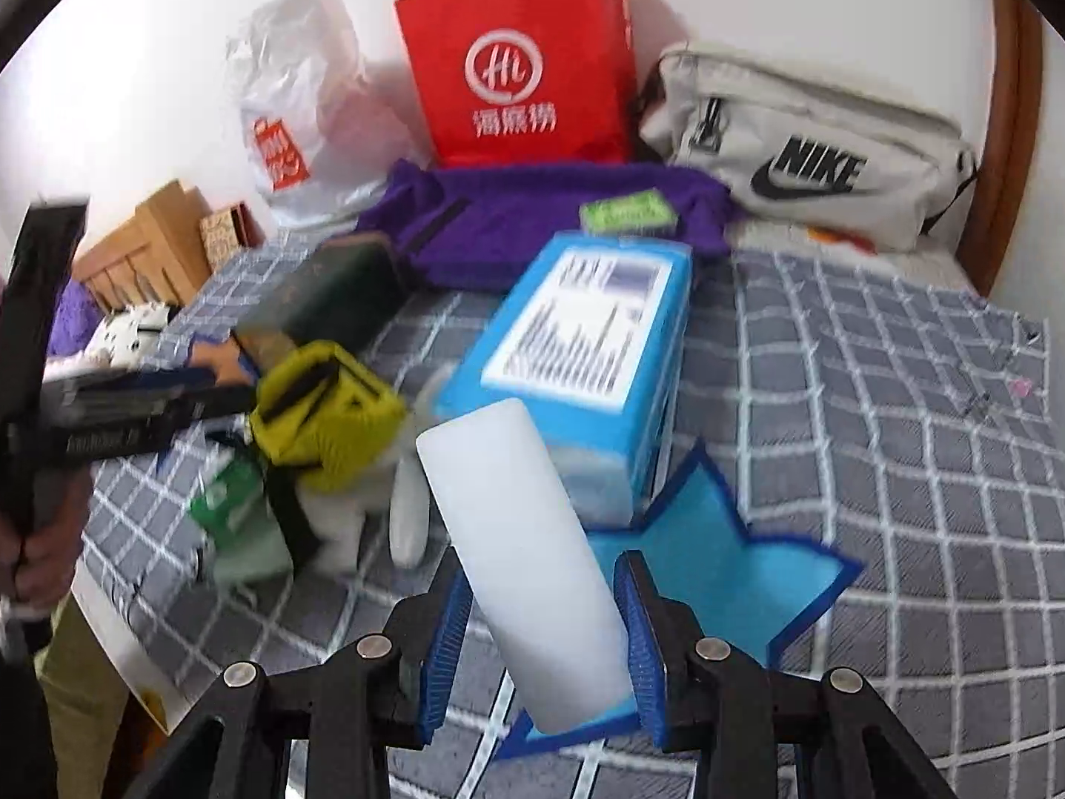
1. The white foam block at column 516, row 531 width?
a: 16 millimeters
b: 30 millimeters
b
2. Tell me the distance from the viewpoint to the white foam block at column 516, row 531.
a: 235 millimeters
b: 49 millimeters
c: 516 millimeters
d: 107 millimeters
d
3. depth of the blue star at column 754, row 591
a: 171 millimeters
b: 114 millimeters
a
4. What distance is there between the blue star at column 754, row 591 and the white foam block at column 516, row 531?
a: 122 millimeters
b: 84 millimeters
a
